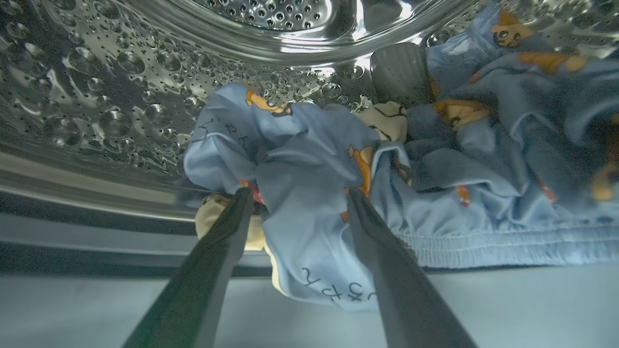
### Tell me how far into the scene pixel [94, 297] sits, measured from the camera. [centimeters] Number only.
12.3

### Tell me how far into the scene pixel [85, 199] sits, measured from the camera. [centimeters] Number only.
13.4

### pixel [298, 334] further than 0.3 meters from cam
No.

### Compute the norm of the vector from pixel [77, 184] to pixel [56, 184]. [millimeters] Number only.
9

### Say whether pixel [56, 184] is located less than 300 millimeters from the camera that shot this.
Yes.

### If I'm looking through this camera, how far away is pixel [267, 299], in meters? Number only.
0.164

